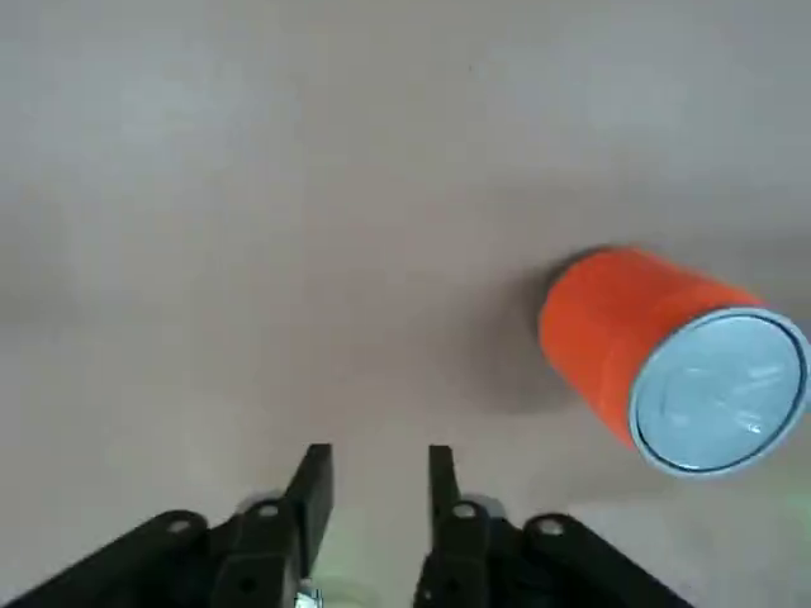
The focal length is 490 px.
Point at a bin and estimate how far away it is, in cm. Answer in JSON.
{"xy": [646, 356], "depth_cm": 40.0}
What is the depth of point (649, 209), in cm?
56.4
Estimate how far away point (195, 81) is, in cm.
48.1
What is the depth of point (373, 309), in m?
0.575
